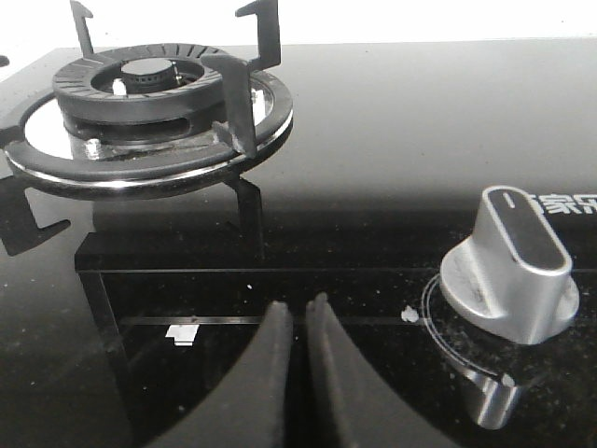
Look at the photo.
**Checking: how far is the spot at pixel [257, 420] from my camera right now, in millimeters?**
Approx. 67 mm.

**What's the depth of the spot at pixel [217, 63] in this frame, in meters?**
Approx. 0.231 m.

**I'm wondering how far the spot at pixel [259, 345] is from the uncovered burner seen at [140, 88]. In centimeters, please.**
Approx. 25.3 cm.

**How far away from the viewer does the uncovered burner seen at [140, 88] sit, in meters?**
Approx. 0.300 m.

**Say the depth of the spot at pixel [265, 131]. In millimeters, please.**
Approx. 287 mm.

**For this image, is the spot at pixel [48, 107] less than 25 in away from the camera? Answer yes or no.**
Yes.

